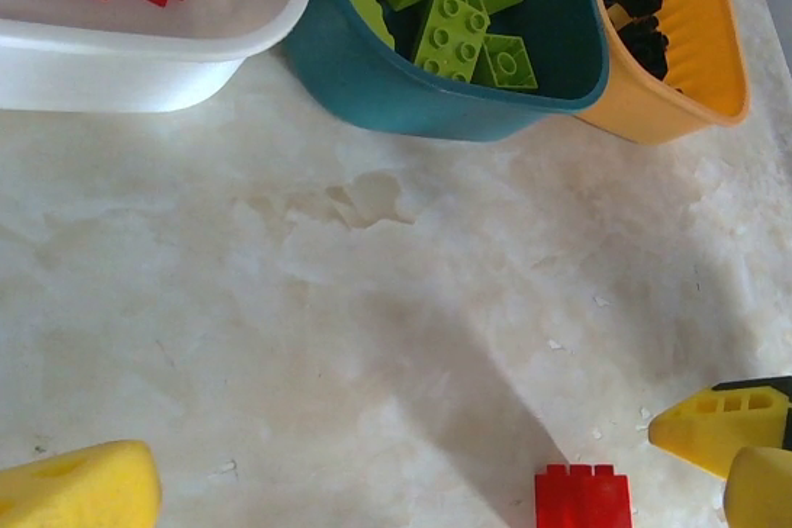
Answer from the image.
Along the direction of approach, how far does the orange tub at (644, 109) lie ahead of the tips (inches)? 11.3
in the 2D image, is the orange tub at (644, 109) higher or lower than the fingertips higher
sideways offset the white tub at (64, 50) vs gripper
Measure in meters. left: 0.098
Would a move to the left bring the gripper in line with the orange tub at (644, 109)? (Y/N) N
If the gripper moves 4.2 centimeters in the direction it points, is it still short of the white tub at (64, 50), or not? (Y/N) Y
